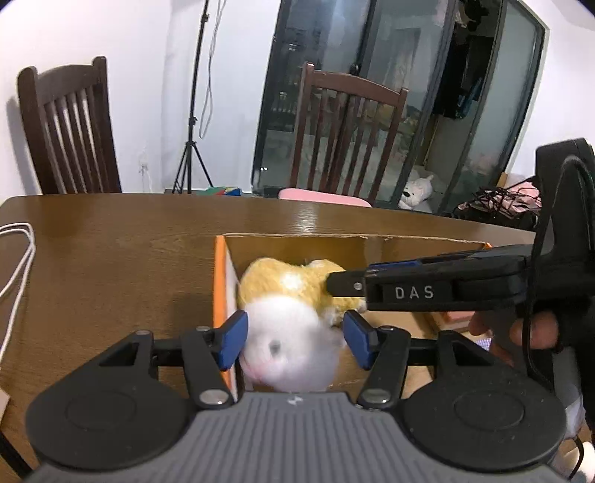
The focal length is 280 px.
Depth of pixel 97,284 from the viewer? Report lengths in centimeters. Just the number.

22.8

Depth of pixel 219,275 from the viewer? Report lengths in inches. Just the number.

6.9

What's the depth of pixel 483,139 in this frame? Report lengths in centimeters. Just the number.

189.5

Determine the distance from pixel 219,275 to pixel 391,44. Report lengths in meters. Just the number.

1.970

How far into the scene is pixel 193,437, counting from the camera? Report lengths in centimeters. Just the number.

4.5

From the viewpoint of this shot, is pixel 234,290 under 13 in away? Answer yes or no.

Yes.

